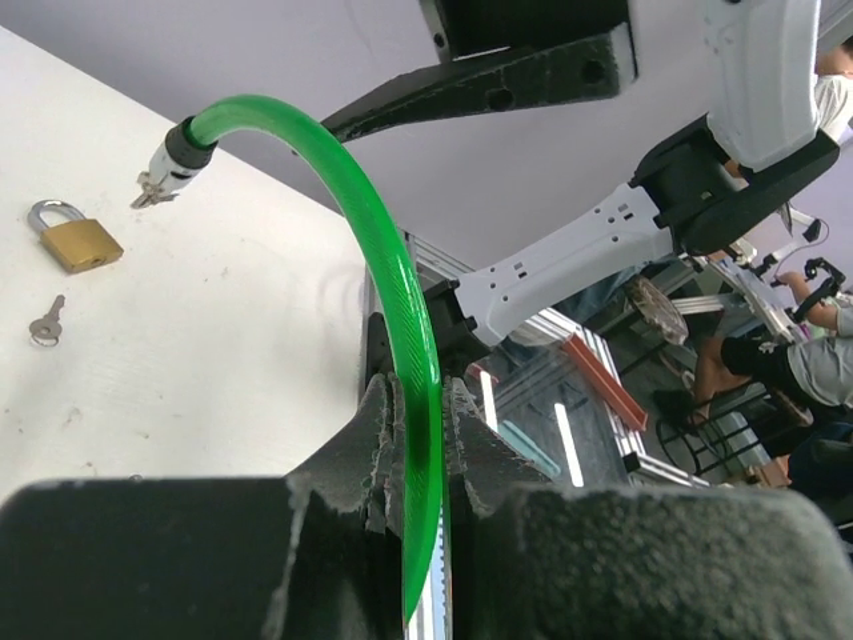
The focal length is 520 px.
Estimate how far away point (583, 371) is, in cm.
93.0
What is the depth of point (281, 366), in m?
0.518
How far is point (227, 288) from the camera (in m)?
0.529
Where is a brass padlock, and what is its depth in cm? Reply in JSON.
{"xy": [81, 246], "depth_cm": 43.9}
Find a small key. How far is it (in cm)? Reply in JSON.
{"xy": [45, 327], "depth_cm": 39.4}
